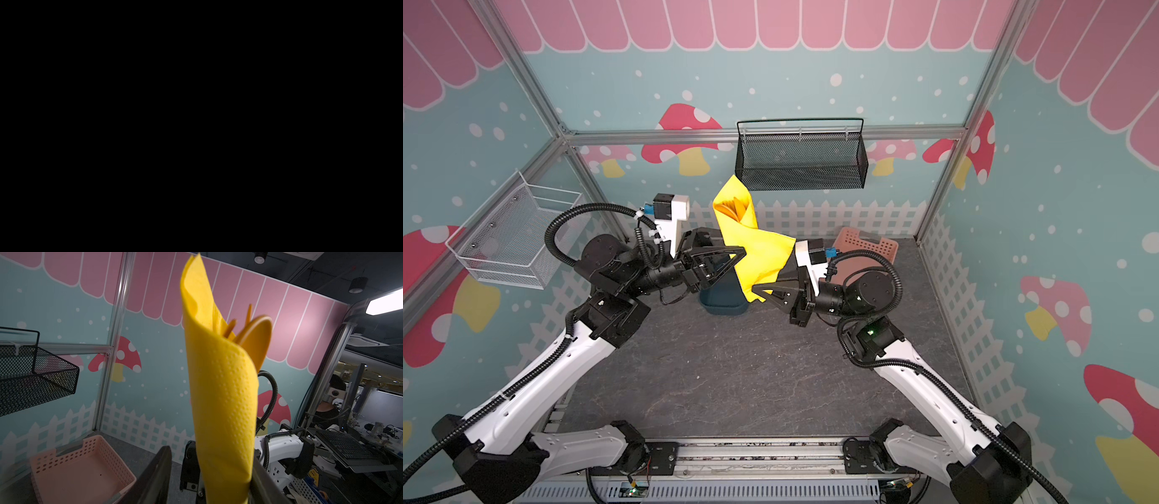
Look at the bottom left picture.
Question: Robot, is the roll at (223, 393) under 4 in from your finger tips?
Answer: yes

